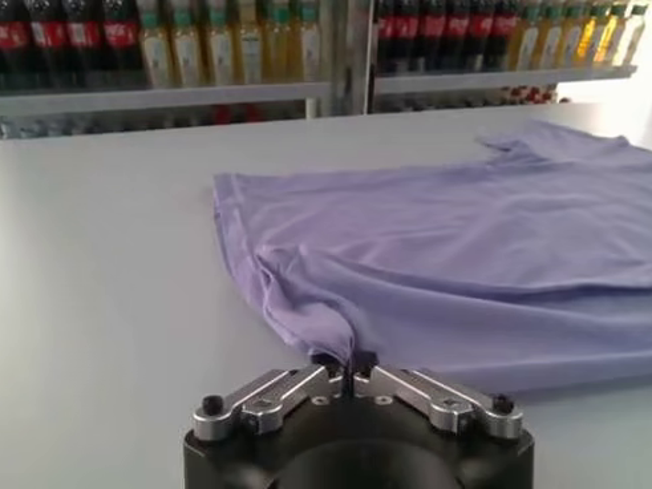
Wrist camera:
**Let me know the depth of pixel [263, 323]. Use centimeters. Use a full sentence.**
From the viewpoint of this photo, pixel [263, 323] is 27.9 centimeters away.

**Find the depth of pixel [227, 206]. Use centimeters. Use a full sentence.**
The camera sees pixel [227, 206] at a depth of 38.7 centimeters.

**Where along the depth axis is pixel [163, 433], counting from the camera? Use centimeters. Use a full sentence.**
In this image, the depth of pixel [163, 433] is roughly 21.2 centimeters.

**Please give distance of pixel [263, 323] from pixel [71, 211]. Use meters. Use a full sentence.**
Measured in 3D, the distance from pixel [263, 323] to pixel [71, 211] is 0.232 meters.

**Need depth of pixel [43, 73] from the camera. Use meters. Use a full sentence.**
Pixel [43, 73] lies at roughly 0.940 meters from the camera.

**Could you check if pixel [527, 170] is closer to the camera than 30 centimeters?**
No.

